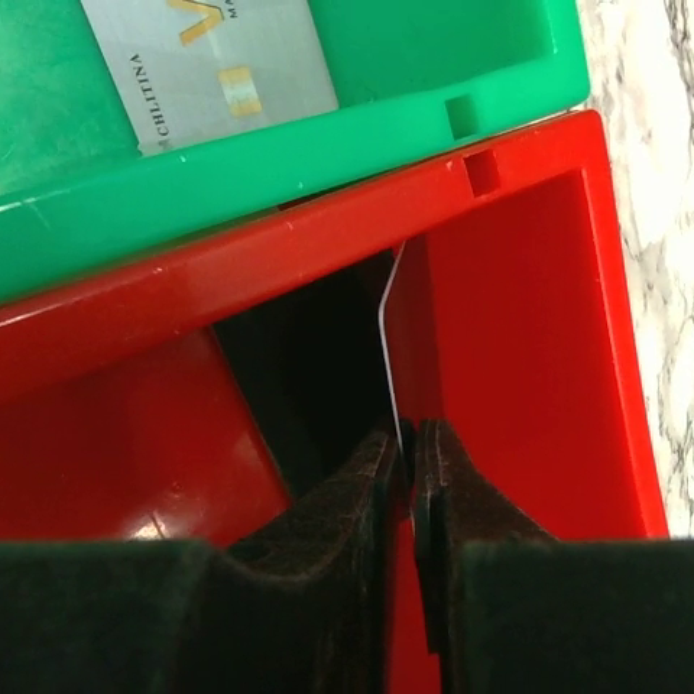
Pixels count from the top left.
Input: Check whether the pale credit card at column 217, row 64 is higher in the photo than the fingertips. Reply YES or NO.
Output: YES.
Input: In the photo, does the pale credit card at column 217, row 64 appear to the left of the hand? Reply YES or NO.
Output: YES
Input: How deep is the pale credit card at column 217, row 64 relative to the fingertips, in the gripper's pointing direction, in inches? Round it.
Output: About 3 inches, forward only.
